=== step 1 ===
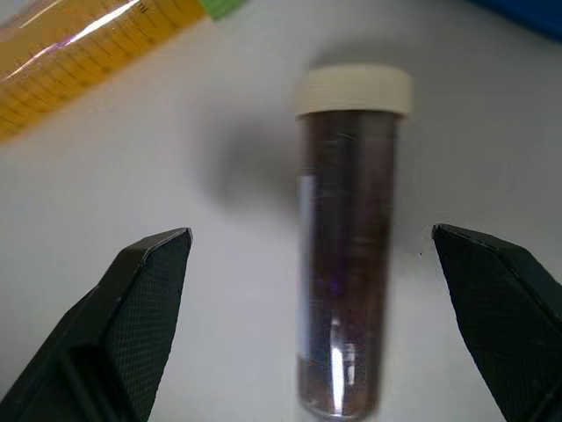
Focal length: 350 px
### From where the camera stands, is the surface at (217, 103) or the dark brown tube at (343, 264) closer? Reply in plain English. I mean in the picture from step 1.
For the surface at (217, 103) versus the dark brown tube at (343, 264), closer to the camera is the dark brown tube at (343, 264).

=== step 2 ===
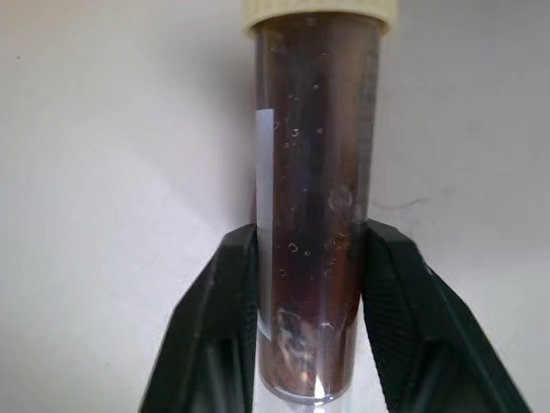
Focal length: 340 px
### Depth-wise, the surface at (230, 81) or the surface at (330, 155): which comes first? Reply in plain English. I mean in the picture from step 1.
The nearer to the camera, of the surface at (230, 81) and the surface at (330, 155), is the surface at (330, 155).

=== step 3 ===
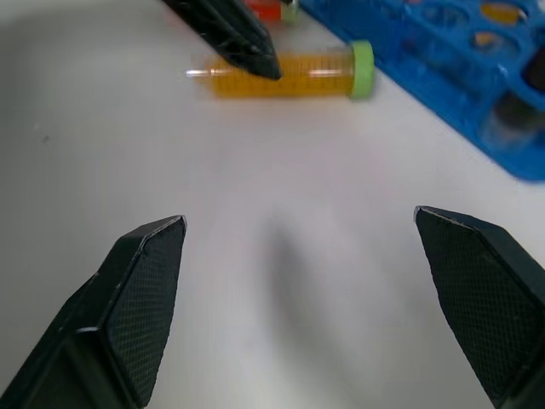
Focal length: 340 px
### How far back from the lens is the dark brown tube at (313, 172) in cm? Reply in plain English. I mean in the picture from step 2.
The camera is separated from the dark brown tube at (313, 172) by 7.1 centimeters.

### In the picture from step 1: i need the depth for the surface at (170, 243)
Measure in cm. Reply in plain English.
The distance between the camera and the surface at (170, 243) comes out to 8.4 centimeters.

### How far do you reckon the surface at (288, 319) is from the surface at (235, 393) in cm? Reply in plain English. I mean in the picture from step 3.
Going straight from the surface at (288, 319) to the surface at (235, 393) covers 3.6 centimeters.

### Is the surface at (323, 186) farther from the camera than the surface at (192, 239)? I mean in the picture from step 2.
No.

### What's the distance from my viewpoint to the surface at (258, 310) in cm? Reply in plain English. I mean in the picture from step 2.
The z-distance from the camera to the surface at (258, 310) is 8.7 centimeters.

